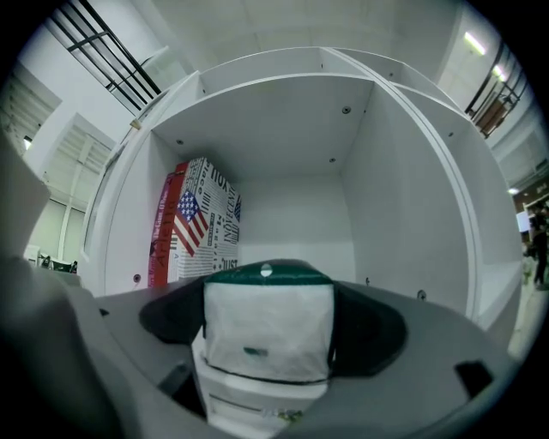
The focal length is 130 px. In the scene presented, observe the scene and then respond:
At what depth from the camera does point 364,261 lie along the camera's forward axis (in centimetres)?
21.5

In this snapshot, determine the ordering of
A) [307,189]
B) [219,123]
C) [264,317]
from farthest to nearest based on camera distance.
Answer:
1. [307,189]
2. [219,123]
3. [264,317]

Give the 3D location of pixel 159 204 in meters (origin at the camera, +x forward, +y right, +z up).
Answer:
(0.204, -0.208, 0.027)

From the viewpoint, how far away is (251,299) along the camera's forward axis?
0.063m

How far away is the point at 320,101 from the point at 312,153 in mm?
119

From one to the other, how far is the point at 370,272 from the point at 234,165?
1.223 feet

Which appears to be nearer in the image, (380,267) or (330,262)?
(380,267)

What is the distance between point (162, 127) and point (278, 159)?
0.253 metres

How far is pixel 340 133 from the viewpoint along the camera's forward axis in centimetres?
20.3

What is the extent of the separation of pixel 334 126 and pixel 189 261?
0.326m

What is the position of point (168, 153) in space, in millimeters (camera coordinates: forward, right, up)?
(220, -216, 139)

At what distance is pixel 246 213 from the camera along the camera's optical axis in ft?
1.125

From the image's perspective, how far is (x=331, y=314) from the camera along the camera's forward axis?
61mm

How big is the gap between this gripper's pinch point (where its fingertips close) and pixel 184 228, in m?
0.140

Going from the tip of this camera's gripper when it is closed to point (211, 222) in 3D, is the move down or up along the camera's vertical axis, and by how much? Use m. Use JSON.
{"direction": "up", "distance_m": 0.046}

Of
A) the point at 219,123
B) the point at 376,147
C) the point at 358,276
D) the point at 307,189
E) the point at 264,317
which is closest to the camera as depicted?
the point at 264,317

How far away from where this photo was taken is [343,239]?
274 millimetres

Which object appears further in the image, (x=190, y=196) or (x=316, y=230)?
(x=316, y=230)

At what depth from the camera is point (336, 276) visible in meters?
0.255

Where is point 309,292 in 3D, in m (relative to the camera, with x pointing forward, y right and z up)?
(0.063, 0.021, -0.040)

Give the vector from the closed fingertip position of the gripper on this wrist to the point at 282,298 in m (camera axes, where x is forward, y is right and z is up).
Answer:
(-0.045, 0.014, 0.011)

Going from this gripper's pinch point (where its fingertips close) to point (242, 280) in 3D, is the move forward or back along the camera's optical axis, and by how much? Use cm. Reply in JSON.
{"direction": "back", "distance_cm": 4.0}

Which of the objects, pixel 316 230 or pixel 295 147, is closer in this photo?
pixel 295 147

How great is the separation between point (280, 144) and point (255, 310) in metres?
0.272

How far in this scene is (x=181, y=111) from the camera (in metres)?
0.155

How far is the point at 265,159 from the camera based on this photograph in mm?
284

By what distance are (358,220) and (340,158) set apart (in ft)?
0.492
